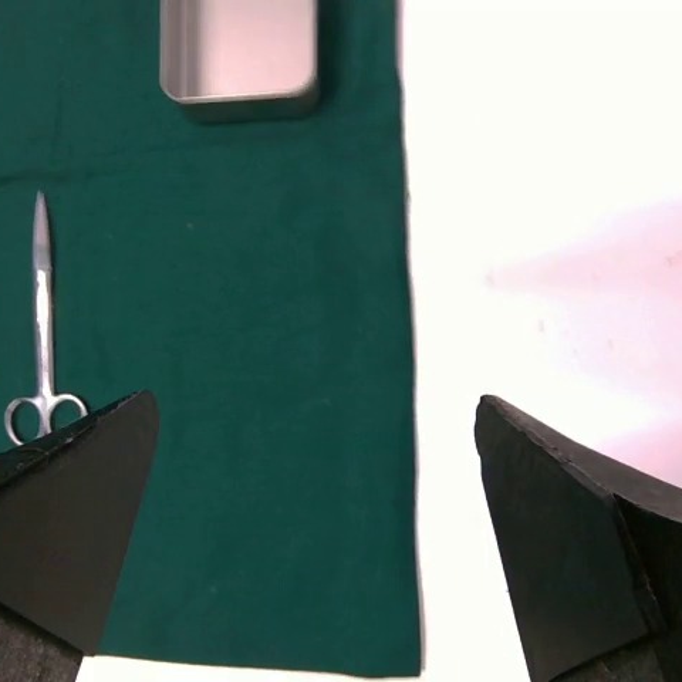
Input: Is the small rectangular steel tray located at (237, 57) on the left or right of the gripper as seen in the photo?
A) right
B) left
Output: B) left
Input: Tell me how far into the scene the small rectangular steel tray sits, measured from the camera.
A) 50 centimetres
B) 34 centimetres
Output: B) 34 centimetres
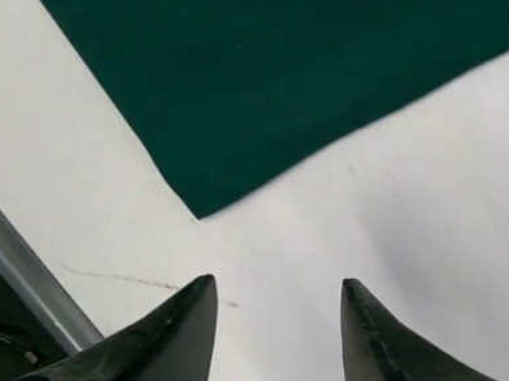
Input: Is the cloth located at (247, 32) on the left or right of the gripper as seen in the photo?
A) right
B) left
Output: B) left
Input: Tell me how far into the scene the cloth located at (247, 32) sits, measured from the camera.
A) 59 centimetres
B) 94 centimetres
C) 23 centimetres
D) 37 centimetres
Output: C) 23 centimetres
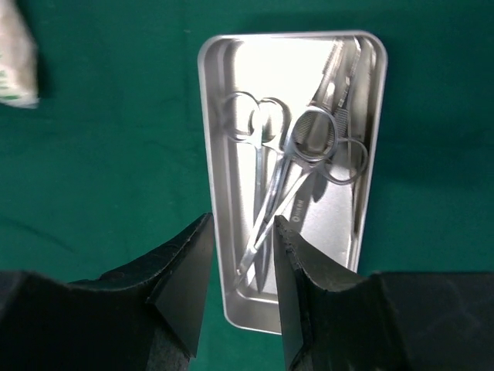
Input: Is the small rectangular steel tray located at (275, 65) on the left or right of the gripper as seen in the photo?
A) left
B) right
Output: B) right
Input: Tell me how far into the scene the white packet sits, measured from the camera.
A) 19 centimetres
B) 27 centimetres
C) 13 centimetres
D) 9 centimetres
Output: A) 19 centimetres
